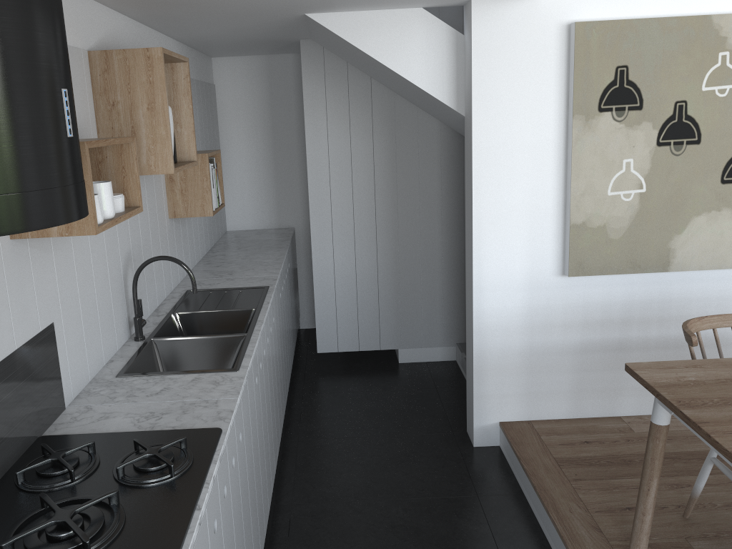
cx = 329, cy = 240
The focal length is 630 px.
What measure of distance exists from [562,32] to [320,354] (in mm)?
2875

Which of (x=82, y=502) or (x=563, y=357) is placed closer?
(x=82, y=502)

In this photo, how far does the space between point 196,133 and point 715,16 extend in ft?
9.94

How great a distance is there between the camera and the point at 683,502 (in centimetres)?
262

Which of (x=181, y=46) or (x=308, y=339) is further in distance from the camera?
(x=308, y=339)

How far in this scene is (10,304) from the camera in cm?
176

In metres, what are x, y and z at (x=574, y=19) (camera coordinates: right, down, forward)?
(1.15, -1.04, 2.98)

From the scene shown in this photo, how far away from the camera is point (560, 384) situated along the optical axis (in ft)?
10.9

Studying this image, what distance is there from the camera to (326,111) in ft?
13.9

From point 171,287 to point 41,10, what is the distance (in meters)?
2.46

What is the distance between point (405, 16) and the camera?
10.3 feet

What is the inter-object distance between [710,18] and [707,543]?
2256mm

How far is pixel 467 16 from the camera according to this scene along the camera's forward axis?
3072 mm

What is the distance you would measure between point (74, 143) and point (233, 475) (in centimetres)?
116

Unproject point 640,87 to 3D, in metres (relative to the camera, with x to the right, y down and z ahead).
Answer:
(1.46, -0.72, 2.98)

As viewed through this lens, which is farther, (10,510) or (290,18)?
(290,18)

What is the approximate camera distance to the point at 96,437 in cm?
186

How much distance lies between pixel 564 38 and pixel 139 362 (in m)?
2.40

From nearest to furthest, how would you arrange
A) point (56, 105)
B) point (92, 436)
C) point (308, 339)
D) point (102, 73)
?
1. point (56, 105)
2. point (92, 436)
3. point (102, 73)
4. point (308, 339)

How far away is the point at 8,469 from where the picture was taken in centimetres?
171

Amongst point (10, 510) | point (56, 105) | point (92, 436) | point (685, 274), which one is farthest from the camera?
point (685, 274)

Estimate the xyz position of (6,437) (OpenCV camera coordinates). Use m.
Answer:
(-0.87, 0.53, 1.70)

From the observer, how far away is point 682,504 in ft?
8.57
